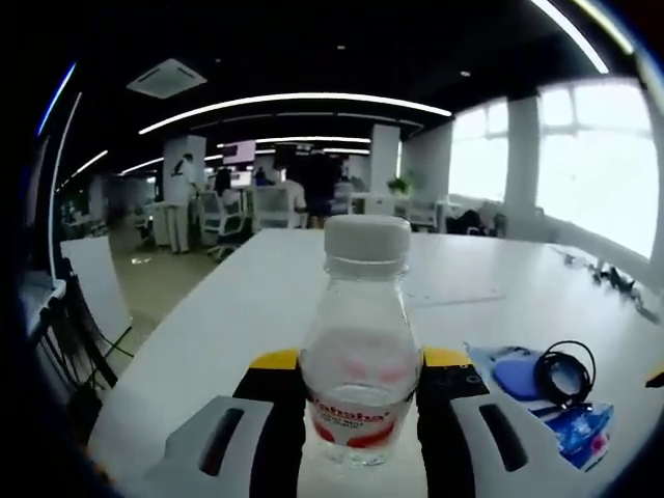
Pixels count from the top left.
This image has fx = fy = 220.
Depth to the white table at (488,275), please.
From where the picture was taken, the white table at (488,275) is about 0.55 m away.
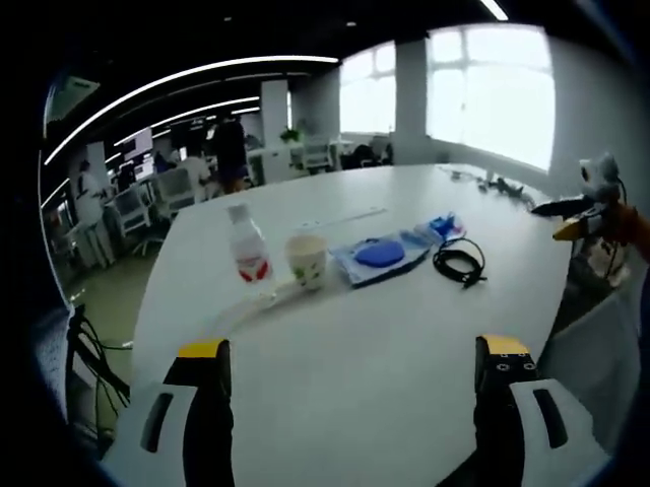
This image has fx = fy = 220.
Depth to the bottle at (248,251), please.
From where the picture was taken, the bottle at (248,251) is about 0.27 m away.
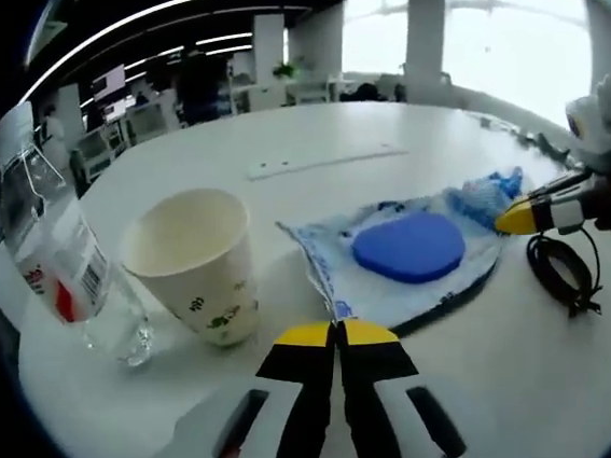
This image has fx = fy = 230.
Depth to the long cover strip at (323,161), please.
From where the picture was taken, the long cover strip at (323,161) is about 0.34 m away.
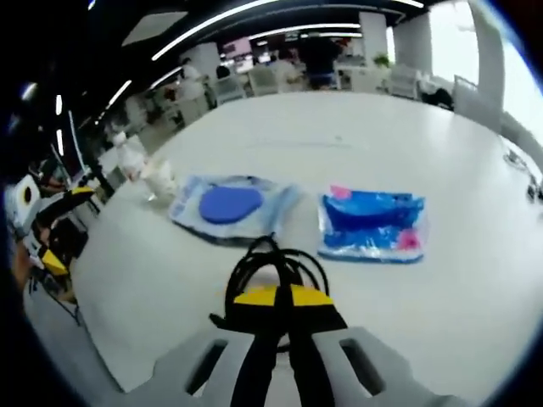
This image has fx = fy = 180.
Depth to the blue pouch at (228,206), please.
From where the picture was taken, the blue pouch at (228,206) is about 0.26 m away.
